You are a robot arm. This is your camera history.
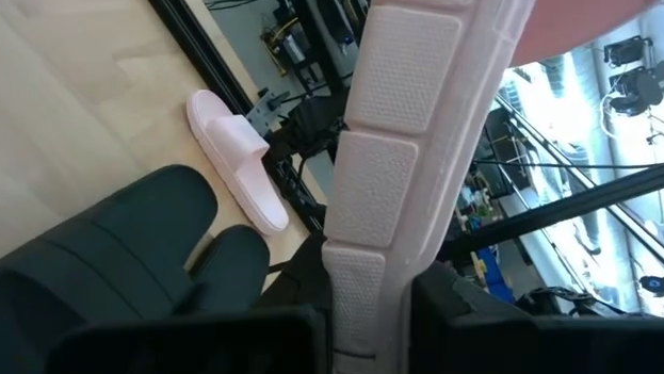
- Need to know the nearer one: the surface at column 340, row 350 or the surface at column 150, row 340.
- The surface at column 150, row 340.
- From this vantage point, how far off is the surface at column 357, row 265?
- 7.8 cm.
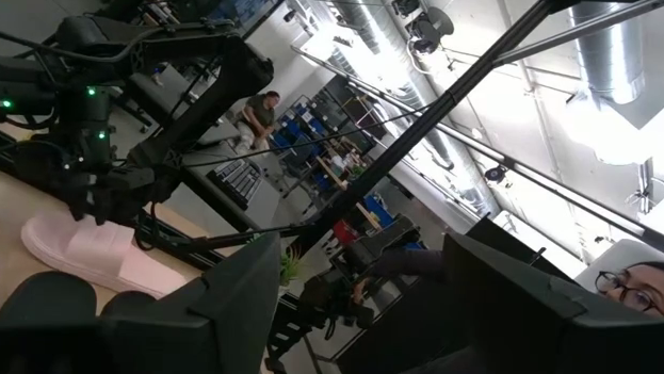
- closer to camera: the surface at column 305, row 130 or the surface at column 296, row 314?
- The surface at column 296, row 314.
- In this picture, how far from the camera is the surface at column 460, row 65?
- 396.5 cm.
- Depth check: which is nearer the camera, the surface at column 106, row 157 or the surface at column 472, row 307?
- The surface at column 472, row 307.
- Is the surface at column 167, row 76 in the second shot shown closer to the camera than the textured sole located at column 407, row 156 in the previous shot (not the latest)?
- Nope.
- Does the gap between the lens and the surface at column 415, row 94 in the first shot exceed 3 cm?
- Yep.
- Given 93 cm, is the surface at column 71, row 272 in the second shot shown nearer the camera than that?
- Yep.
